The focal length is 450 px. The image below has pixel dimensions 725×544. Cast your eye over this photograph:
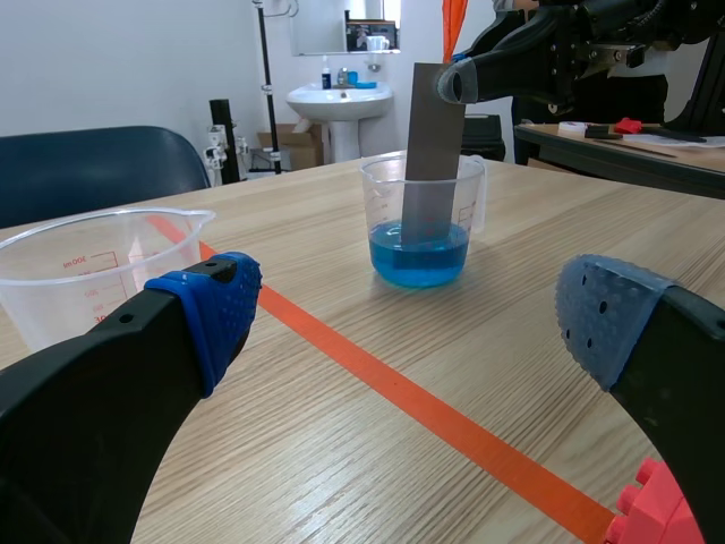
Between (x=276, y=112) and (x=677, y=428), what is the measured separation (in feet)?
8.96

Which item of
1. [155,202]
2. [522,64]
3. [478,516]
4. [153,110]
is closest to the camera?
[478,516]

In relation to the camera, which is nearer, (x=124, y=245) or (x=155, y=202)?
(x=124, y=245)

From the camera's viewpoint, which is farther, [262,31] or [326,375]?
[262,31]

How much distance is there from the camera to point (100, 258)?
9.60 inches

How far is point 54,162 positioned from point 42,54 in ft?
4.25

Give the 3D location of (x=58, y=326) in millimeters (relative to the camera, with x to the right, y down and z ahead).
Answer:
(-129, 20, 184)

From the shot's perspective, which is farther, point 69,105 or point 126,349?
point 69,105

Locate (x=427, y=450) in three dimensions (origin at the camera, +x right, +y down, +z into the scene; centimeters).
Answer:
(2.8, 7.8, 20.3)

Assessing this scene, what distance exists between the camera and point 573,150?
90.4 centimetres

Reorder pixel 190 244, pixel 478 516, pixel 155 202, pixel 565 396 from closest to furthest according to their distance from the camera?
pixel 478 516 < pixel 190 244 < pixel 565 396 < pixel 155 202

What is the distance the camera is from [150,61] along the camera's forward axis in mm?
1840

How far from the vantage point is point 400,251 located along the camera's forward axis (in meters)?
0.33

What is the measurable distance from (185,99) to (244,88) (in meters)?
0.36

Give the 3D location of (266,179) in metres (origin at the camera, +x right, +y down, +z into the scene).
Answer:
(-0.151, -0.153, 0.676)

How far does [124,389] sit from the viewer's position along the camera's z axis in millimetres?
74

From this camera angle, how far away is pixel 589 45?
0.961 ft

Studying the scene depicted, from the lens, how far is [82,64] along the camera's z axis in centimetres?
165.2

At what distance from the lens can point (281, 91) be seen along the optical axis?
252.5 cm

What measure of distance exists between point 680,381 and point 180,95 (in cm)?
227.2

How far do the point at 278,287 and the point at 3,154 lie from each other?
53.5cm

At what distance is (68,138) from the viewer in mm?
654

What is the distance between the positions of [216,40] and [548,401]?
2315 mm
